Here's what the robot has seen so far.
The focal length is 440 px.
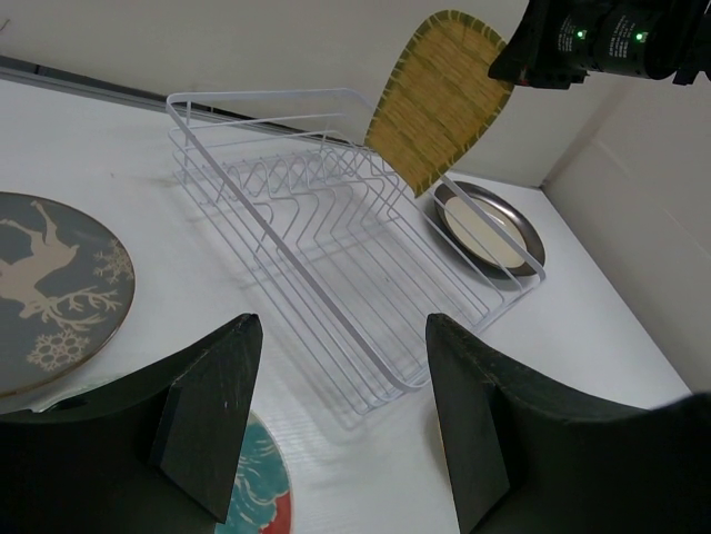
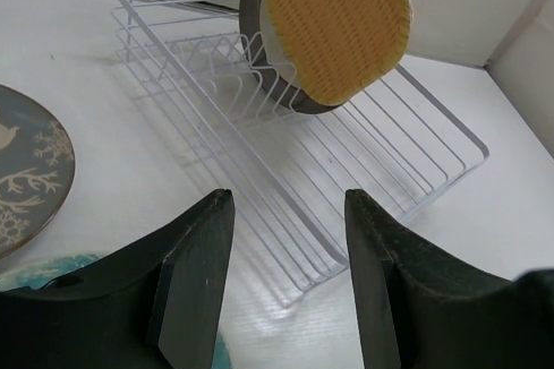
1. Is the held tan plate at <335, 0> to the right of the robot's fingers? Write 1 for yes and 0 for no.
1
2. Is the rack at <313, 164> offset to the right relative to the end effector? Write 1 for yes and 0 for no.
1
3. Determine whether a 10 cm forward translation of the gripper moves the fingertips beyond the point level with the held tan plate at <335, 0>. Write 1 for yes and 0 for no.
0
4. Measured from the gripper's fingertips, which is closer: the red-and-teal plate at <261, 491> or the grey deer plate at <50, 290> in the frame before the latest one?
the red-and-teal plate
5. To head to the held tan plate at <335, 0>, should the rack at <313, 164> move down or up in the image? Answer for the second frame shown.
up
